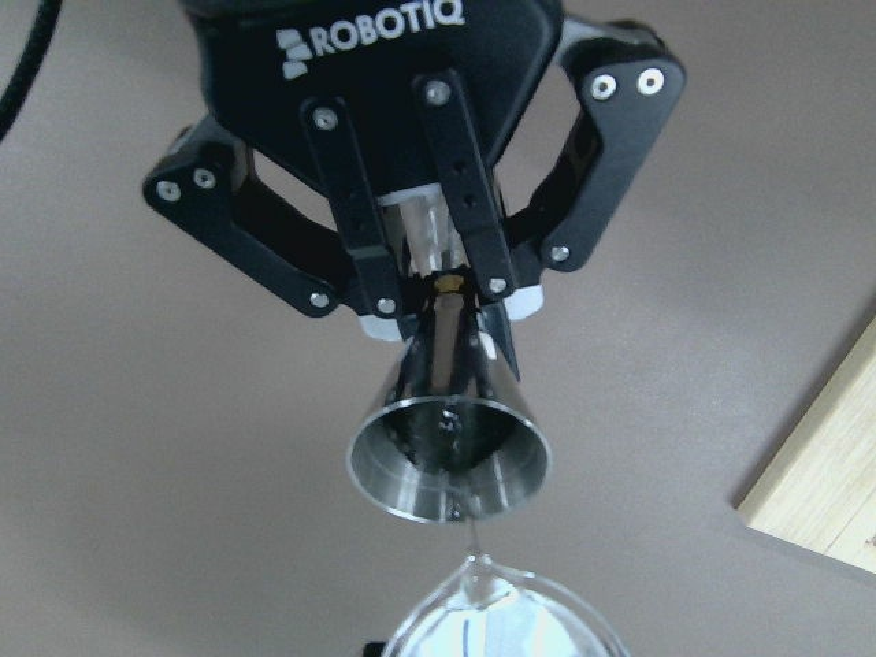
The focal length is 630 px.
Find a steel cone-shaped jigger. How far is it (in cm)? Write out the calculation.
Location: (448, 448)
Edges: (414, 519), (505, 358)
Span in the image = √((505 - 414)² + (519 - 358)²) = 185 px
Physical span ≈ 5.3 cm
Distance from the camera = focal length · physical span / span in the image = 630 · 5.3 / 185 = 18.0 cm
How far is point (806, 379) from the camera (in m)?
0.400
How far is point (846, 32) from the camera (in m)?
0.324
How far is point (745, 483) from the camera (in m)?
0.428
